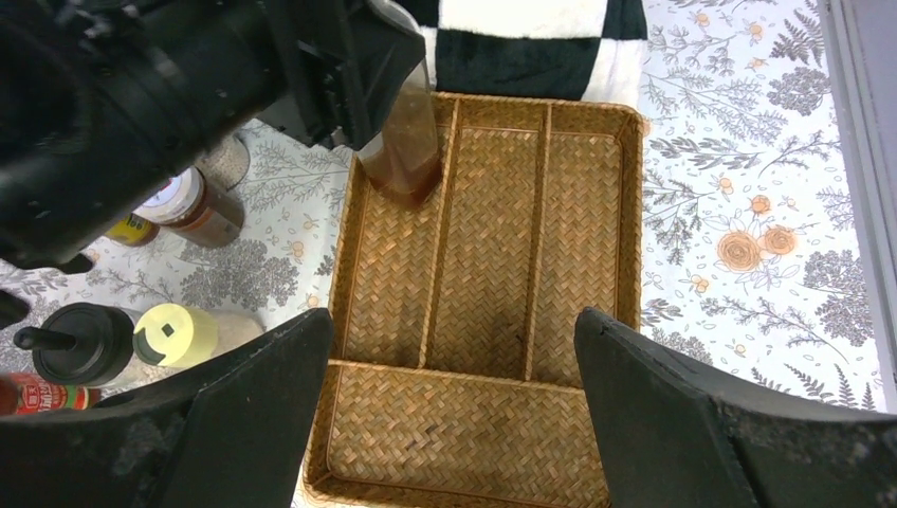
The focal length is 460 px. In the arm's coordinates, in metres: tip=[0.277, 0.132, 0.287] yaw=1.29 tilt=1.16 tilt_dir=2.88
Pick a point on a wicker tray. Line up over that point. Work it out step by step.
Wicker tray: pixel (453, 428)
Spot straight below the gripper: (471, 365)
Gap right in the image ≈ -0.018 m
Gap up in the image ≈ -0.054 m
Image right, in the arm's axes = (cos(yaw), sin(yaw)) = (cos(1.29), sin(1.29)) = (0.277, 0.961)
Image up, in the arm's axes = (-sin(yaw), cos(yaw)) = (-0.961, 0.277)
Move = gap right · image right + gap up · image up = -0.018 · (0.277, 0.961) + (-0.054) · (-0.961, 0.277) = (0.047, -0.032) m
Goal = tip + move = (0.277, 0.132) + (0.047, -0.032) = (0.324, 0.100) m
Length of the move = √(0.047² + (-0.032)²) = 0.057 m
Lined up before moving (within 0.02 m)? 0.057 ≥ 0.02, so no
